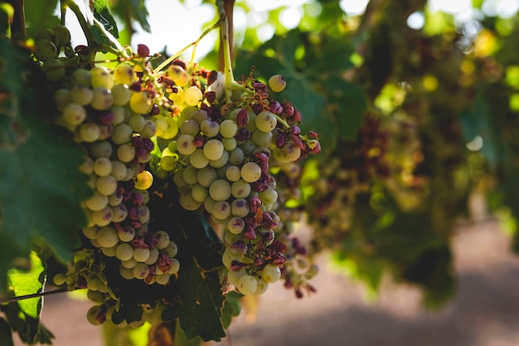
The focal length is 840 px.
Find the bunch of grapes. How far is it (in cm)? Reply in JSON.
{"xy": [233, 165], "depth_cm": 58.5}
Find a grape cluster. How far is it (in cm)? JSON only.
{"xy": [118, 168], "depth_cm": 53.7}
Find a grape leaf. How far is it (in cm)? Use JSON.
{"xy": [194, 270], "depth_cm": 62.0}
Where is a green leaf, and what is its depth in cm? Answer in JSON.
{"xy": [29, 285], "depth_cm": 67.1}
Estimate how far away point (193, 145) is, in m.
0.577
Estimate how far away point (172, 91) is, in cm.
59.0
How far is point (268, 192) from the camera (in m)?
0.584
